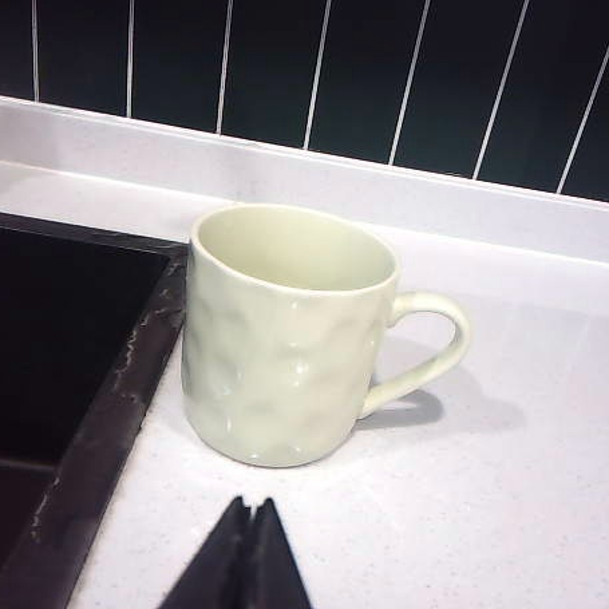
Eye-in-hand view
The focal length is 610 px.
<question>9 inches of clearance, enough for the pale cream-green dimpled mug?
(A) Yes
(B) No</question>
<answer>(A) Yes</answer>
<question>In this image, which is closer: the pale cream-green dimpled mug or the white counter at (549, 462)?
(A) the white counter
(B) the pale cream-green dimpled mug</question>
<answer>(B) the pale cream-green dimpled mug</answer>
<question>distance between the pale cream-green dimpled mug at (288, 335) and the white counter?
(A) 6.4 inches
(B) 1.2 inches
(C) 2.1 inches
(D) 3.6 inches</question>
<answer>(A) 6.4 inches</answer>
